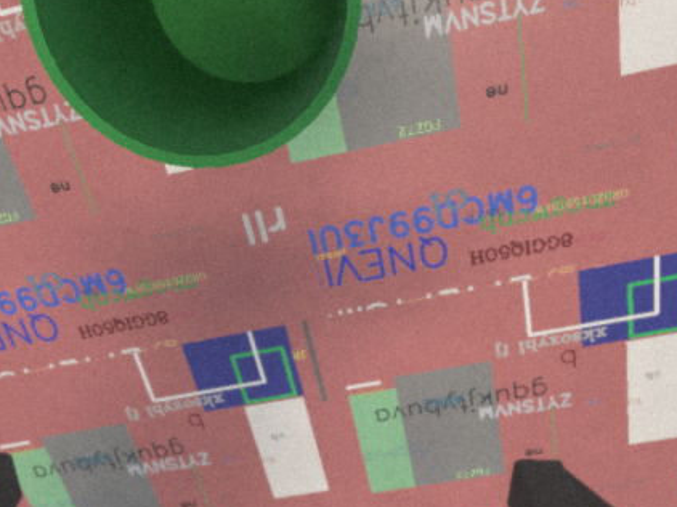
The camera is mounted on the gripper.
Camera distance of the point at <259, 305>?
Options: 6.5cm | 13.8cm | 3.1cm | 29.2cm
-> 29.2cm
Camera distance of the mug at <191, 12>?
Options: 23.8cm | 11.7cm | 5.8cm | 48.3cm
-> 23.8cm
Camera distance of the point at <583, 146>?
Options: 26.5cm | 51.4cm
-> 26.5cm
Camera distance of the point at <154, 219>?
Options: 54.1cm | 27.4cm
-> 27.4cm
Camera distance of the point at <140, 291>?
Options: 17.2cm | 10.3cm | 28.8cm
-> 28.8cm
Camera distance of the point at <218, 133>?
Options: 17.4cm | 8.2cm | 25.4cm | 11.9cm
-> 17.4cm
